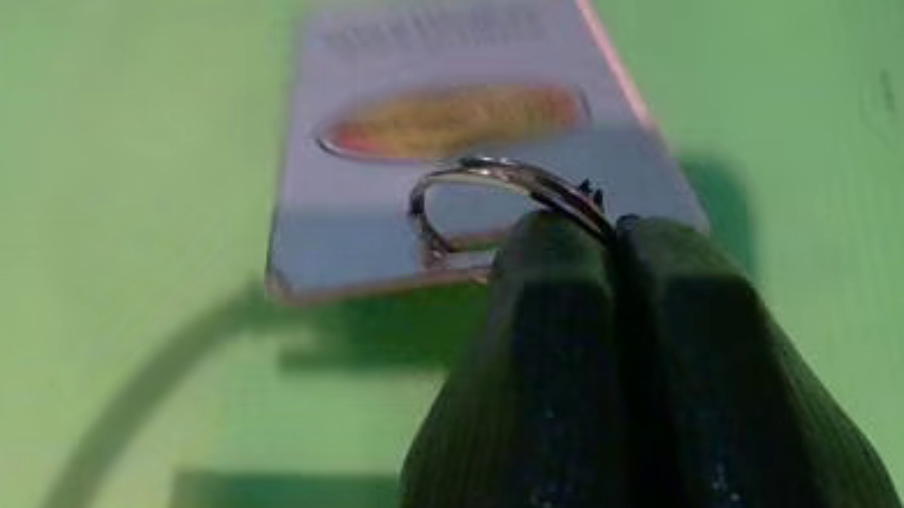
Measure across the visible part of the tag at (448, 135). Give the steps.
Physical span ≈ 5.5 cm
Opposite edges: (285, 160), (642, 106)
Span in the image = √((642 − 285)² + (160 − 106)²) = 361 px
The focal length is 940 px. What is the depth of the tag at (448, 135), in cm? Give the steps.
Distance from the camera = focal length × physical span / span in the image = 940 × 5.5 / 361 = 14.3 cm
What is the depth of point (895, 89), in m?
0.156
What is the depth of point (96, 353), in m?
0.132
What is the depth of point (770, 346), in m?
0.070
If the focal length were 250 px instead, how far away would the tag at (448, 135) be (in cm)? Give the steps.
Distance from the camera = focal length × physical span / span in the image = 250 × 5.5 / 361 = 3.8 cm
